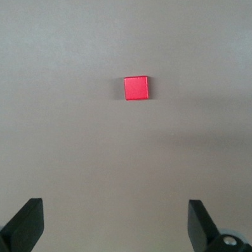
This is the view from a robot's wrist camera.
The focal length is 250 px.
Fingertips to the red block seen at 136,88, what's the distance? 0.390 m
